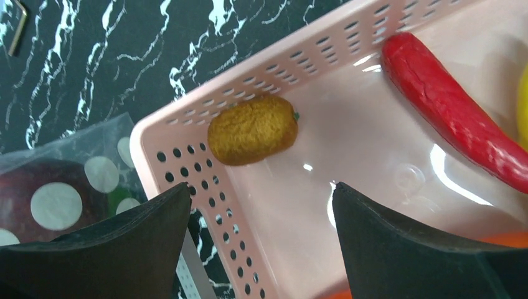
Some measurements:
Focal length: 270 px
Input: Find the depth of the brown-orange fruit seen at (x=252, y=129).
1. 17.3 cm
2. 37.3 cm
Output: 1.
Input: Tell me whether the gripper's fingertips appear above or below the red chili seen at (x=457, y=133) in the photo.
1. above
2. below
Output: 2.
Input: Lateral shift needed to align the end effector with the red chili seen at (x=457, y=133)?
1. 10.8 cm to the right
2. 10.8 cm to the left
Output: 1.
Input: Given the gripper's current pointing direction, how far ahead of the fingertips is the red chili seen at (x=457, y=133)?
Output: 1.9 cm
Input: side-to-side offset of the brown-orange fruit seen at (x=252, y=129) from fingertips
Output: 0.5 cm to the left
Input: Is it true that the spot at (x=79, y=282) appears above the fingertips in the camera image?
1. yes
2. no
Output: 2.
